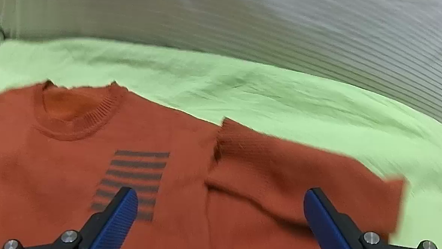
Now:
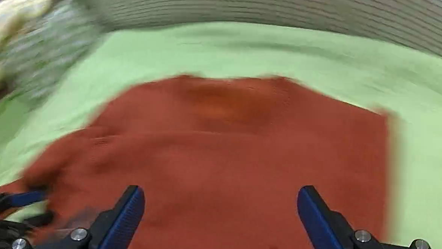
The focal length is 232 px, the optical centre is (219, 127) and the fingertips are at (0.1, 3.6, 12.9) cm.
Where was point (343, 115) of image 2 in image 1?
[169, 121]
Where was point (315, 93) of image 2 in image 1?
[144, 100]
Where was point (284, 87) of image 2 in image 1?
[116, 95]
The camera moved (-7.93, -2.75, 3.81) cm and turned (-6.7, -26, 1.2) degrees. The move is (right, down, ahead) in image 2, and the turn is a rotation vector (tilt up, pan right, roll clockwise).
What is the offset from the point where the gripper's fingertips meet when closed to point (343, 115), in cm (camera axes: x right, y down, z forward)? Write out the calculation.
Match in image 1: (169, 121)
Lens distortion: too large to triangulate
Depth ≈ 23.4 cm
Right of the camera ≈ 13.8 cm
Down from the camera ≈ -1.3 cm
Offset = (right, down, depth) - fingertips = (13.8, -1.3, 23.4) - (0.1, 3.6, 12.9) = (13.7, -4.9, 10.5) cm
Between the fingers? no
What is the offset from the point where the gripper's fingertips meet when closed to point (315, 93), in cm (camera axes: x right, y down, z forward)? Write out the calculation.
Match in image 1: (144, 100)
Lens distortion: too large to triangulate
Depth ≈ 26.0 cm
Right of the camera ≈ 11.5 cm
Down from the camera ≈ -4.1 cm
Offset = (right, down, depth) - fingertips = (11.5, -4.1, 26.0) - (0.1, 3.6, 12.9) = (11.4, -7.7, 13.1) cm
Between the fingers? no
